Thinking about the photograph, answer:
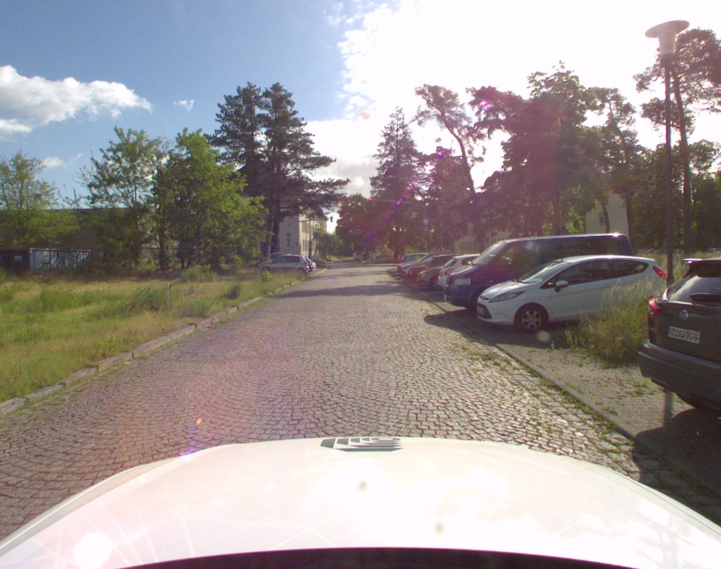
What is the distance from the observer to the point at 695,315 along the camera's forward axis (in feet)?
13.5

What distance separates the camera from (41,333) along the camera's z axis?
29.3ft

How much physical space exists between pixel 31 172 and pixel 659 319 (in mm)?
67986

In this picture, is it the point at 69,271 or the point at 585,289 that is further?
the point at 69,271

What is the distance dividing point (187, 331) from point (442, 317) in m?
6.15

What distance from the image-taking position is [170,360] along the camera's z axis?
24.5ft

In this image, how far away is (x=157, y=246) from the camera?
114 ft

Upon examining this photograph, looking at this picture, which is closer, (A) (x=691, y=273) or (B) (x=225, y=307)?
(A) (x=691, y=273)

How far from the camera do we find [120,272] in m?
30.9

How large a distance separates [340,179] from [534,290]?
49116mm

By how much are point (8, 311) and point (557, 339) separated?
12967 mm

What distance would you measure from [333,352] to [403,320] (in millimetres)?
4082

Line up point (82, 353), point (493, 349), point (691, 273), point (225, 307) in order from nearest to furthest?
point (691, 273), point (82, 353), point (493, 349), point (225, 307)

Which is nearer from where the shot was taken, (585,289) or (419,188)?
(585,289)

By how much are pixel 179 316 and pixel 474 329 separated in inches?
262

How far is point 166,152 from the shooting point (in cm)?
3252

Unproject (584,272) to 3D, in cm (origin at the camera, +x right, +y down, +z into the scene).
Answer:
(506, -28, 1116)

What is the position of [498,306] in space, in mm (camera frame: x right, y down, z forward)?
(2783, 418, 9992)

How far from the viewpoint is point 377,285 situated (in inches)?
938

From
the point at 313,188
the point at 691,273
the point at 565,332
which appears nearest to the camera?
the point at 691,273

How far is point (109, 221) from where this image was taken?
31108 millimetres

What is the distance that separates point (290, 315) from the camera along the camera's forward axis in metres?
12.4

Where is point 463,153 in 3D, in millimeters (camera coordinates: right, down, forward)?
(11387, -14450, 53689)
